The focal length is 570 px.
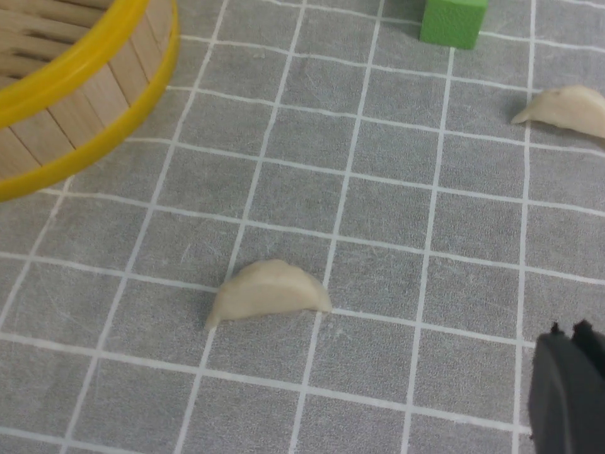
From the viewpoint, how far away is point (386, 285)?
11.14 inches

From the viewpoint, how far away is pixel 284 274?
26.3 centimetres

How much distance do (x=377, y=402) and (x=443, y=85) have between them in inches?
7.55

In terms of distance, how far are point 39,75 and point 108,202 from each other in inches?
2.79

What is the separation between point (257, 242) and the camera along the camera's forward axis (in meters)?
0.297

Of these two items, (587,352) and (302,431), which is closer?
(587,352)

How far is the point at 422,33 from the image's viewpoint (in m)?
0.352

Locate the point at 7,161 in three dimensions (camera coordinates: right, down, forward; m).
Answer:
(-0.143, -0.032, 0.292)

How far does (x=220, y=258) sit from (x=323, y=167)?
0.076 metres

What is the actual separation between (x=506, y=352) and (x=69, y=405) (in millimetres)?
201

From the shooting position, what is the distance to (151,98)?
13.16 inches

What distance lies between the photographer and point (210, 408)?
0.853 feet

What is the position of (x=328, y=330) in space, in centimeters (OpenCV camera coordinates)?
(1.2, 5.0, 27.4)

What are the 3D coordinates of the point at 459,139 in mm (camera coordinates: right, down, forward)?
(89, -50, 322)

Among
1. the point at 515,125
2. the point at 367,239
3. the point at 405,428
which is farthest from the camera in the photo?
the point at 515,125

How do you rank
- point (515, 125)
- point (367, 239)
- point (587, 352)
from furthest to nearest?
point (515, 125), point (367, 239), point (587, 352)

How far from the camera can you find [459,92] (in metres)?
0.338

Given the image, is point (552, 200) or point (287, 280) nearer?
point (287, 280)

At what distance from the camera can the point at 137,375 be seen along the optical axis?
0.880 ft

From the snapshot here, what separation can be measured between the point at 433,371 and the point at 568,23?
246 millimetres

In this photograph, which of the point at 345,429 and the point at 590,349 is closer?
the point at 590,349

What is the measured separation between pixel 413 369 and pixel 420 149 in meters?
0.124

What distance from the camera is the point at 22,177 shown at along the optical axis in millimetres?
305
